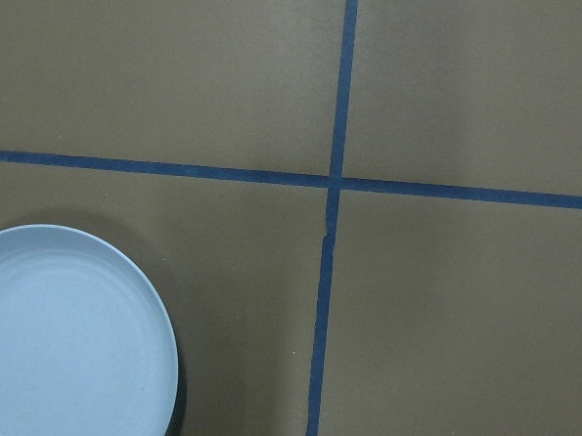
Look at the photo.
distance from camera to the spot at column 311, row 194? No need to be exact.
Roughly 15 in.
How far are the spot at column 222, row 75 and the spot at column 205, row 102 from each other? No need to be exact.
Roughly 1 in in a straight line.
How far away does the spot at column 222, row 75 sit from the point where this was shot? No need to be exact.
Roughly 15 in from the viewpoint.
Can you measure the spot at column 552, row 353 to the spot at column 0, row 366? No need to be exact.
~18 in
